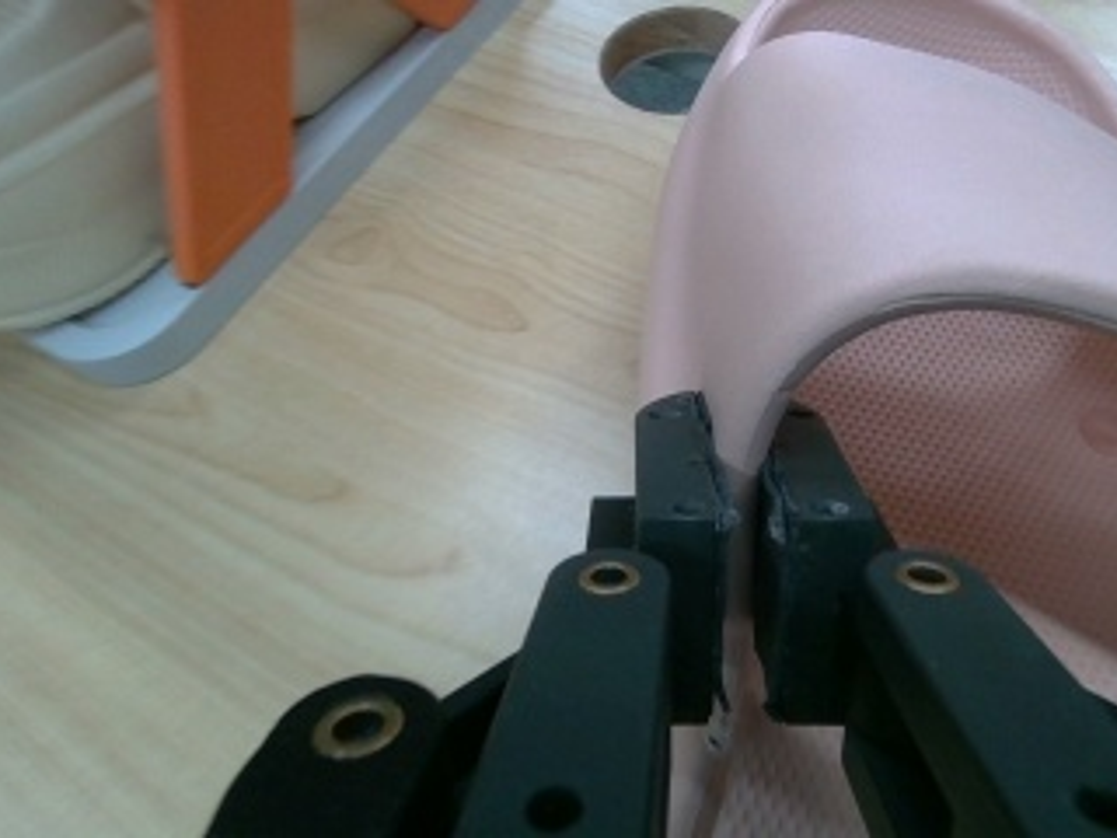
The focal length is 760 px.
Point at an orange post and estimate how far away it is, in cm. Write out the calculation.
Location: (225, 40)
Edges: (165, 143), (291, 143)
Apparent size = 291 - 165 = 126 px
Actual size ~ 3.0 cm
Depth = focal length * actual size / apparent size = 760 * 3.0 / 126 = 18.1 cm
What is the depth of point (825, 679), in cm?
7.9
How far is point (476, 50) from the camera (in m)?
0.25
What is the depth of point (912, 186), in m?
0.10
